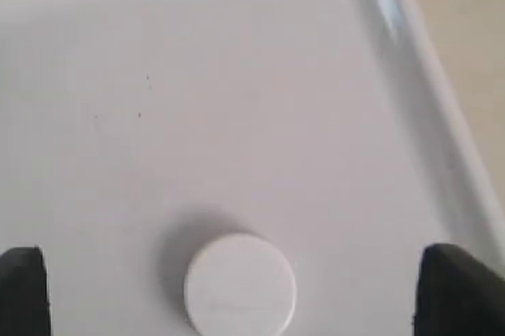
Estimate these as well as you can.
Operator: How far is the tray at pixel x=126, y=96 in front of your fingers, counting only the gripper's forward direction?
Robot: approximately 14.6 centimetres
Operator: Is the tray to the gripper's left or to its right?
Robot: left
